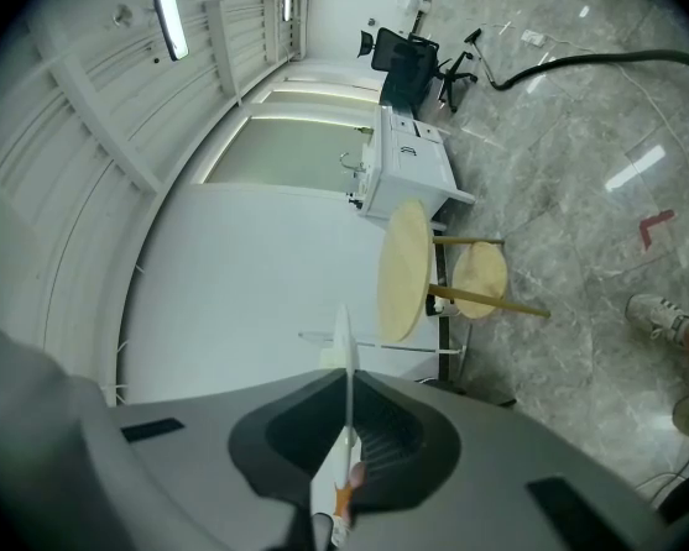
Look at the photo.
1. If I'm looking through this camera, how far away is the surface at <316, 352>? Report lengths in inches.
47.8
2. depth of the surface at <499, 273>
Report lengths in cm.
63.9
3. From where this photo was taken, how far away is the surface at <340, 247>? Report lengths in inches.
57.1
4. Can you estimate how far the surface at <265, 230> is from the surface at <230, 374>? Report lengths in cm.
112.0
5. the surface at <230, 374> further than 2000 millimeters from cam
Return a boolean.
False
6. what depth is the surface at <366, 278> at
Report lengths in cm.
139.3
